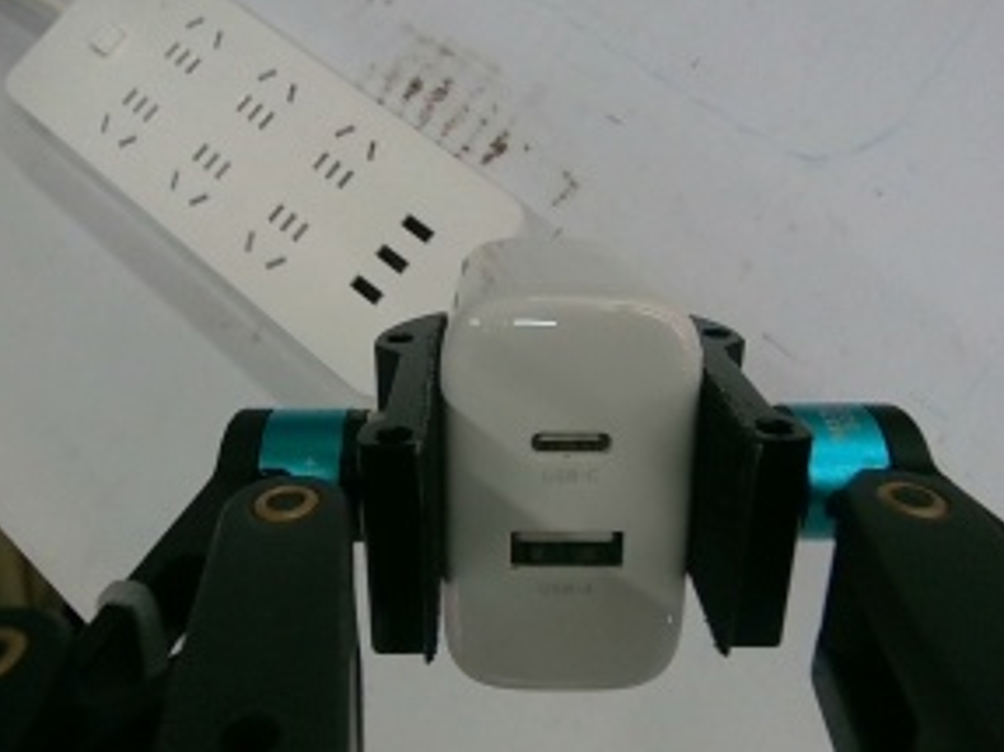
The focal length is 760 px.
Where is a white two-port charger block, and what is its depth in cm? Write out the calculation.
Location: (571, 358)
Endpoints: (449, 465), (690, 465)
Span in pixels = 690 - 449 = 241 px
Real span ≈ 2.9 cm
Distance from the camera = focal length × real span / span in pixels = 760 × 2.9 / 241 = 9.1 cm
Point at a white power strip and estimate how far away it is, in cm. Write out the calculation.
Location: (295, 183)
Endpoints: (187, 244), (330, 72)
Span in pixels = √((330 - 187)² + (244 - 72)²) = 224 px
Real span ≈ 8.4 cm
Distance from the camera = focal length × real span / span in pixels = 760 × 8.4 / 224 = 28.5 cm
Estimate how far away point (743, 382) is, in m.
0.09
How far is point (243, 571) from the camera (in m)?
0.06
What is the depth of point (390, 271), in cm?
26.6
